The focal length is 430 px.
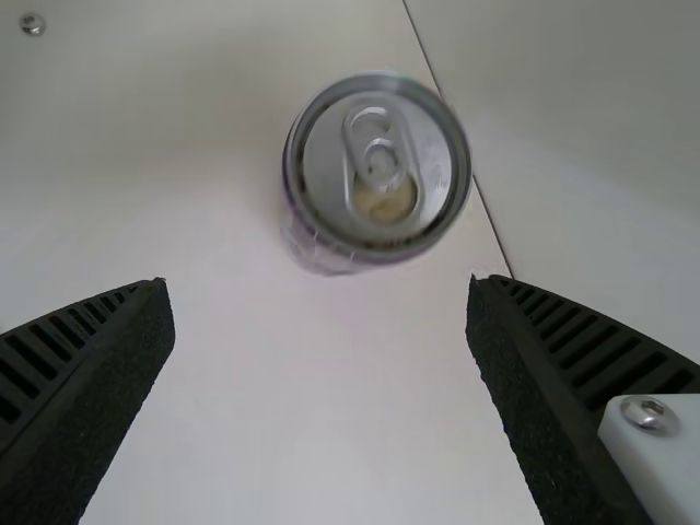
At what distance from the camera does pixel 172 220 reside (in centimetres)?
24.4

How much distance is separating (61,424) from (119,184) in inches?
8.07

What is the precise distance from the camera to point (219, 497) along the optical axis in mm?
242

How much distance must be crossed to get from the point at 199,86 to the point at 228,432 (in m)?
0.20

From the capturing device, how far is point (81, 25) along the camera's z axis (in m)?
0.24

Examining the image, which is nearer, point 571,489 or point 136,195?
point 571,489

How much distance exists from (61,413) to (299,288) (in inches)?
7.39

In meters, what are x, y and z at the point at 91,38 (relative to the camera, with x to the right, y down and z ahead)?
(-0.147, -0.126, 0.240)

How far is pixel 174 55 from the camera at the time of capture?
247mm

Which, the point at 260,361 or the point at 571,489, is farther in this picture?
the point at 260,361

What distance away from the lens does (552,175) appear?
0.26 metres

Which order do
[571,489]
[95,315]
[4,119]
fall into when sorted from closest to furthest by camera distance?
[571,489] → [95,315] → [4,119]

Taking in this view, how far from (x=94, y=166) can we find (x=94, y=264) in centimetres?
5.4

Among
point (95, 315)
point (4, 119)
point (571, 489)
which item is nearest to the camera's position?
point (571, 489)

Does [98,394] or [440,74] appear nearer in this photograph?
[98,394]

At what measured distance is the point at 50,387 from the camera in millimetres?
72

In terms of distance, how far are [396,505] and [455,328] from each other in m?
0.11

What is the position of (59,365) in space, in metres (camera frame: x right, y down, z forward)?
(-0.053, 0.019, 0.077)

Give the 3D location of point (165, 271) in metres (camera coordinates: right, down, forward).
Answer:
(-0.105, 0.006, 0.242)

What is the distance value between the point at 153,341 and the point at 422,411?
19.9 cm

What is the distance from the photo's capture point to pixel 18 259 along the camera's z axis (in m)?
0.23

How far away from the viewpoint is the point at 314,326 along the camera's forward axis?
25.5 cm

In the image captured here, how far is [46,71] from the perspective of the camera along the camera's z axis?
0.773ft
